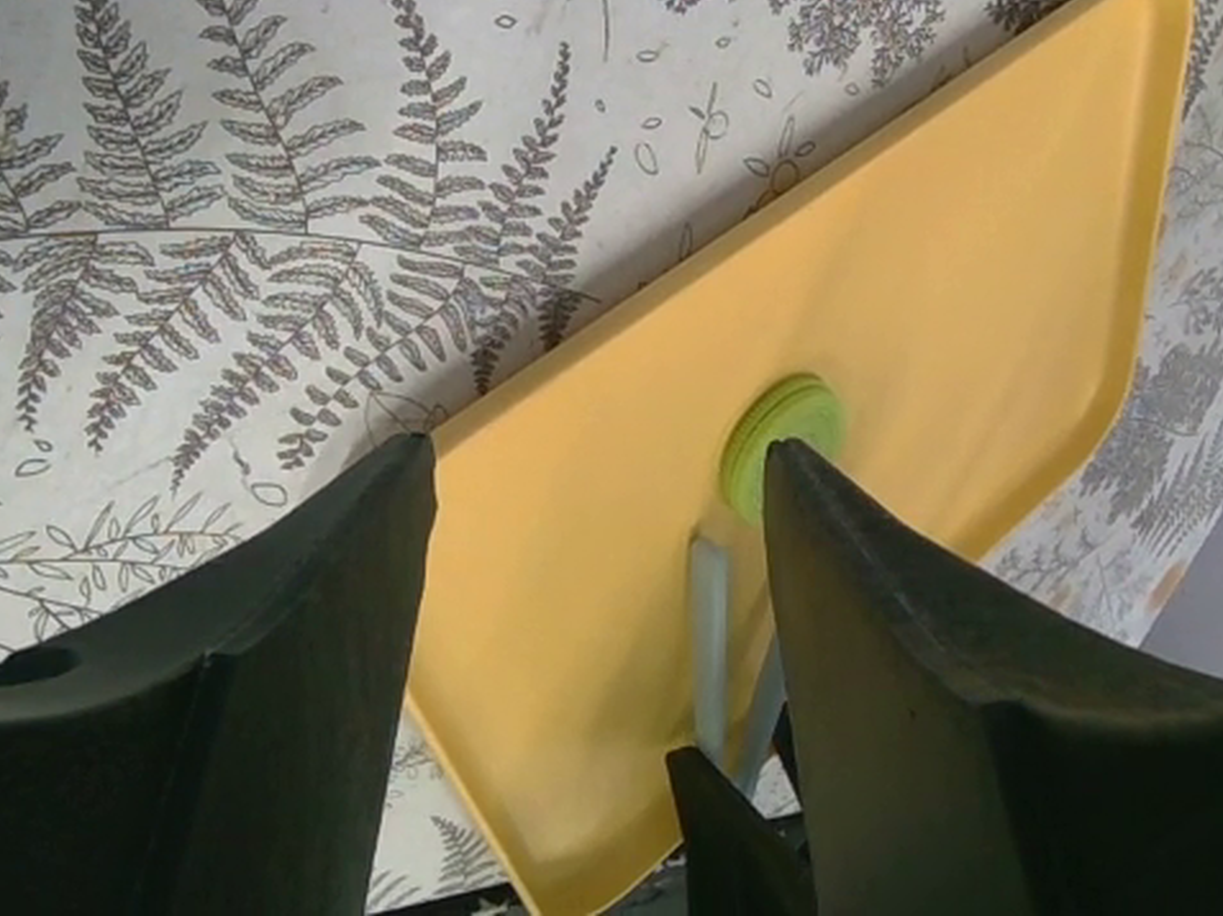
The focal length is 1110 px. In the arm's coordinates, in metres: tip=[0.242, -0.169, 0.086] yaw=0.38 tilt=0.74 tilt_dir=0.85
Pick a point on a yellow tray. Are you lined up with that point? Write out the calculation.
Yellow tray: pixel (931, 280)
Spot straight below the gripper: (327, 233)
Error right in the picture ≈ 0.187 m
Error up in the picture ≈ -0.076 m
Picture right, in the arm's axes = (cos(yaw), sin(yaw)) = (cos(0.38), sin(0.38)) = (0.929, 0.371)
Picture up, in the arm's axes = (-sin(yaw), cos(yaw)) = (-0.371, 0.929)
Move = error right · picture right + error up · picture up = 0.187 · (0.929, 0.371) + (-0.076) · (-0.371, 0.929) = (0.202, -0.001) m
Target = tip + move = (0.242, -0.169) + (0.202, -0.001) = (0.444, -0.170) m
Length of the move = √(0.202² + (-0.001)²) = 0.202 m
Lined up (within 0.02 m)? 0.202 ≥ 0.02, so no
